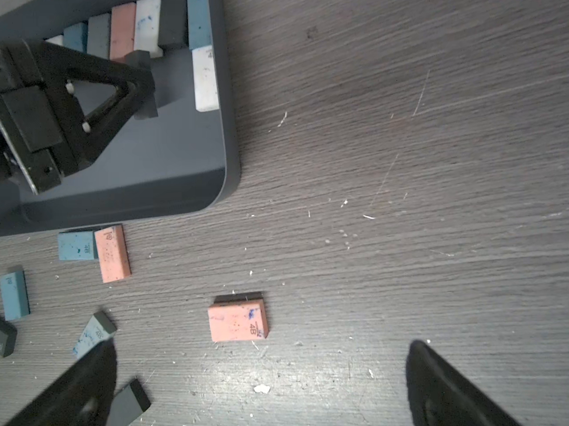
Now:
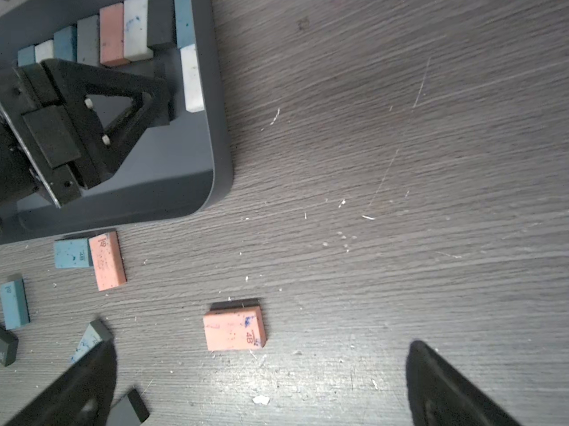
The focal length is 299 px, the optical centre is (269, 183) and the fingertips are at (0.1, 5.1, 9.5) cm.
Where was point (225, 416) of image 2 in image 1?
[226, 405]
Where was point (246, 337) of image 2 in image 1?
[249, 329]
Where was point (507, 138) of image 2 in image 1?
[497, 147]
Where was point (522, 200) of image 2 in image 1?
[509, 204]
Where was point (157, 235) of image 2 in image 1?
[164, 230]
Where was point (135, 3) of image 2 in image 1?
[148, 3]
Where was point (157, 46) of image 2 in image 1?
[167, 46]
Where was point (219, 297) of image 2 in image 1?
[224, 290]
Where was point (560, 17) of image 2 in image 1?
[547, 39]
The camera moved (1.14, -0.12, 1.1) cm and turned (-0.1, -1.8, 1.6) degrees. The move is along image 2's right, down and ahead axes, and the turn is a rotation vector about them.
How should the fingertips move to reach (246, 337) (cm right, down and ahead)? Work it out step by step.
Same point in image 1: (249, 329)
Lens distortion: small
Without the rotation = (249, 329) rotated by (0.1, 1.8, -1.6) degrees = (262, 329)
Parallax in x = 262 - 246 = 16 px
Pixels from centre = 262 - 269 = -7 px
Depth = (focal length * move right - pixels from centre * move ahead) / parallax = (299 * 1.14 - (-7) * 1.1) / 16 = (340.86 - (-7.7)) / 16 = 348.56 / 16 = 21.8 cm
Right of the camera ≈ -1.7 cm
Down from the camera ≈ 10.5 cm
From the fingertips = (right, down, depth) - fingertips = (-1.7, 10.5, 21.8) - (0.1, 5.1, 9.5) = (-1.8, 5.4, 12.3) cm
Between the fingers? no
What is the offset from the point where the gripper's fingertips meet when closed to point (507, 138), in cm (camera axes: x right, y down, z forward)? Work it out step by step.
Same point in image 1: (497, 147)
Lens distortion: small
Without the rotation = (497, 147) rotated by (0.1, 1.8, -1.6) degrees = (511, 139)
Parallax in x = 511 - 507 = 4 px, too small to triangulate
Estimated depth ≈ 16.4 cm
Right of the camera ≈ 13.1 cm
Down from the camera ≈ -2.3 cm
From the fingertips = (right, down, depth) - fingertips = (13.1, -2.3, 16.4) - (0.1, 5.1, 9.5) = (13.0, -7.4, 6.9) cm
Between the fingers? no
